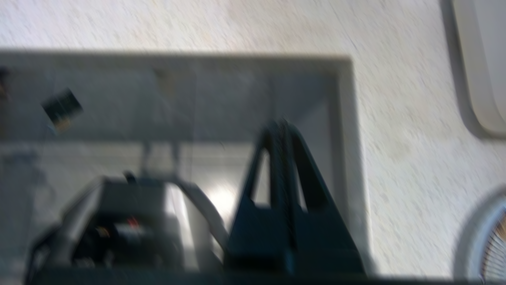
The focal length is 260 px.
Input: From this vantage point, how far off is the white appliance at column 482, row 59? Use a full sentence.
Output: The scene depth at the white appliance at column 482, row 59 is 20.4 centimeters.
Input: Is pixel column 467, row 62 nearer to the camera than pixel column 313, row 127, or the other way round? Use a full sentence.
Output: Comparing how far pixel column 313, row 127 and pixel column 467, row 62 are from the camera, the nearer is pixel column 467, row 62.
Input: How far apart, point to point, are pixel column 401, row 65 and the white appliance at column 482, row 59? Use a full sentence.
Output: The 3D distance between pixel column 401, row 65 and the white appliance at column 482, row 59 comes to 5.7 centimeters.
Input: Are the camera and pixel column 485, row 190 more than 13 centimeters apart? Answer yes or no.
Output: yes
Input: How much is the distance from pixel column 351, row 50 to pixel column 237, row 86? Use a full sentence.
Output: The 3D distance between pixel column 351, row 50 and pixel column 237, row 86 comes to 91.0 centimeters.
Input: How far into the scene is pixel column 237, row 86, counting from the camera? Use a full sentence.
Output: Seen from the camera, pixel column 237, row 86 lies at a depth of 112.1 centimeters.
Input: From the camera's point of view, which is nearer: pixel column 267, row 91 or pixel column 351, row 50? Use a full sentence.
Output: Between pixel column 267, row 91 and pixel column 351, row 50, the one closer to the camera is pixel column 351, row 50.
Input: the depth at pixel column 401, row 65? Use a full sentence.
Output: Measured from the camera, pixel column 401, row 65 is 24.0 centimeters away.
